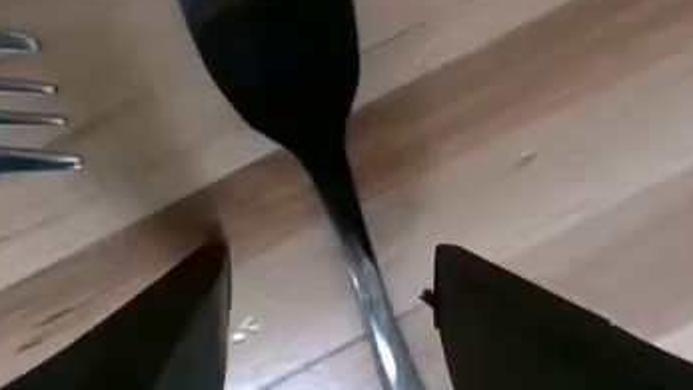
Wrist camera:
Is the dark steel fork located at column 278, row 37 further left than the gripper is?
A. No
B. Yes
B.
